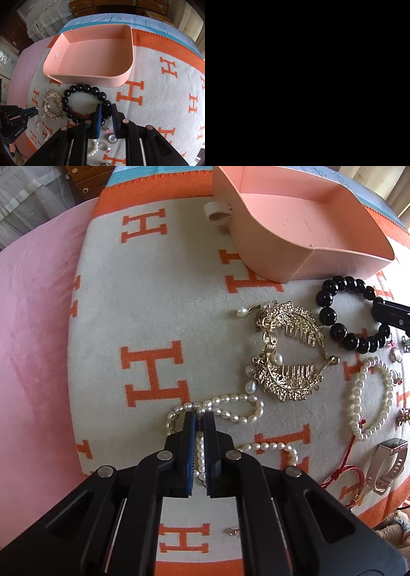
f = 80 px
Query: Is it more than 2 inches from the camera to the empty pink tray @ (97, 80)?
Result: Yes
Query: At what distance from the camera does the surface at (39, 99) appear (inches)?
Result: 6.5
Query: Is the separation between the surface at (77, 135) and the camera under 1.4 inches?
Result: No
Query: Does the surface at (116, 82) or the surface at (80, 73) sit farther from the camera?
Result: surface at (80, 73)
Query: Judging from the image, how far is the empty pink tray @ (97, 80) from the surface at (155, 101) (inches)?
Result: 4.2
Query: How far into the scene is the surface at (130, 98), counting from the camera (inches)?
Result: 5.1
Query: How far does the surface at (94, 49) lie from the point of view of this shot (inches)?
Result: 6.6
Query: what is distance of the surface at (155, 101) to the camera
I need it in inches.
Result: 4.7
